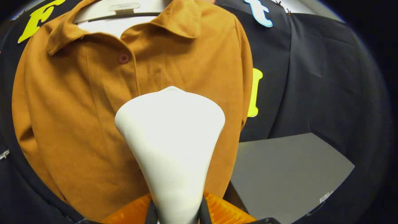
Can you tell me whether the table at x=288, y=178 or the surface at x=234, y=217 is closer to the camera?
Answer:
The surface at x=234, y=217
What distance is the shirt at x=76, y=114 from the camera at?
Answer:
14.8 centimeters
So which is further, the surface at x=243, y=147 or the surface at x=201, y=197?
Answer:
The surface at x=243, y=147
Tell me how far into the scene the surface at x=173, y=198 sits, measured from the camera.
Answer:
9.4 centimeters
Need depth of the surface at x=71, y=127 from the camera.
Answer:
14.6 centimeters
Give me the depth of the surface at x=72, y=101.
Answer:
14.3 centimeters
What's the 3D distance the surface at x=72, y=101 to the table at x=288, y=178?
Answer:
43.7 centimeters
